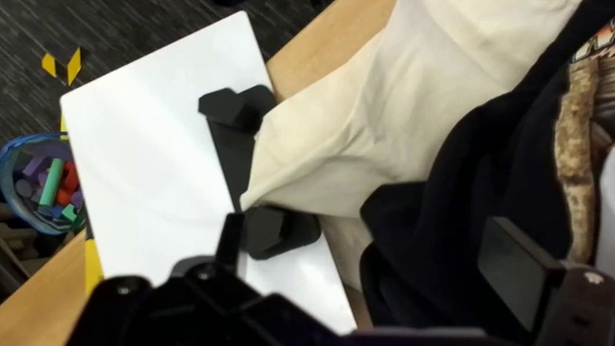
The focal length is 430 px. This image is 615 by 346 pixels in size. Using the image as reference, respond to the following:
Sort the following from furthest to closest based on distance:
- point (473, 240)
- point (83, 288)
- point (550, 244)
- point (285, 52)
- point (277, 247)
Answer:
1. point (83, 288)
2. point (285, 52)
3. point (277, 247)
4. point (473, 240)
5. point (550, 244)

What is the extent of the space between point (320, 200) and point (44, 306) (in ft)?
1.09

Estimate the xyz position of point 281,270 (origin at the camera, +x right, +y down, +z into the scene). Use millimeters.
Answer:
(-22, 79, 345)

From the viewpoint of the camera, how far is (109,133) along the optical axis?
40.1 cm

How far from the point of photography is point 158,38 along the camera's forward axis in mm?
1444

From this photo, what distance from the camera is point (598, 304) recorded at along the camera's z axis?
103mm

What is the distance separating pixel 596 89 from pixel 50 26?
177.1 centimetres

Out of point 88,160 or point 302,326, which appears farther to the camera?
point 88,160

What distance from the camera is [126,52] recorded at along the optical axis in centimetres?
147.2

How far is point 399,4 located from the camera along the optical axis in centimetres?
29.1

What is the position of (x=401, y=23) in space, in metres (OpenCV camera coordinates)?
(0.060, -0.096, 0.282)

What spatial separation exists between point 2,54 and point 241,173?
170.1cm

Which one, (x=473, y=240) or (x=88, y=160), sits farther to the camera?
(x=88, y=160)

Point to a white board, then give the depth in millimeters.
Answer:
(147, 150), 391 millimeters

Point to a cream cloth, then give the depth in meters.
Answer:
[370, 122], 0.259 meters

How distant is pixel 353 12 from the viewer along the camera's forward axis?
0.36 metres

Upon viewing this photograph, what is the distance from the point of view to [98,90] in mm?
404

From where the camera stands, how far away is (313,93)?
1.082ft

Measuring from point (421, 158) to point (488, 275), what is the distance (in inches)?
4.83
